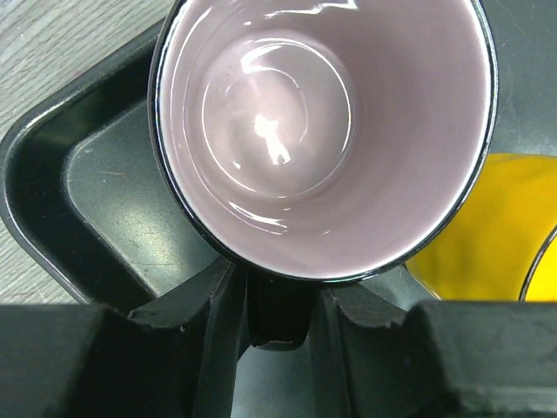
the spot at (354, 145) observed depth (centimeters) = 13
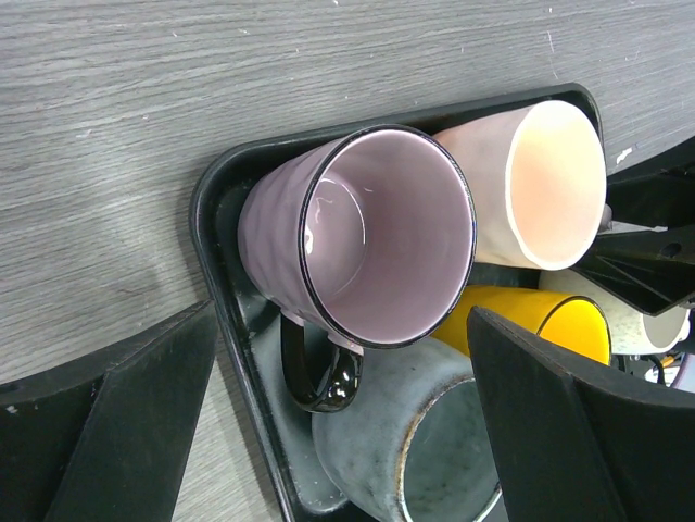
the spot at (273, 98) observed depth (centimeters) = 23
